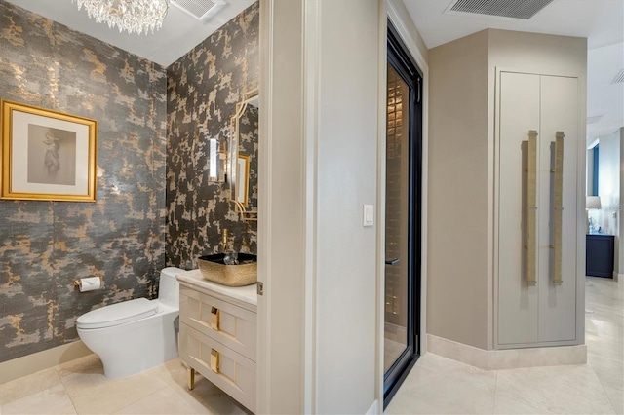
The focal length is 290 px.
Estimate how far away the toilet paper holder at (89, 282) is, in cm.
241.8
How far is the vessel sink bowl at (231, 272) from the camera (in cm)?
169.6
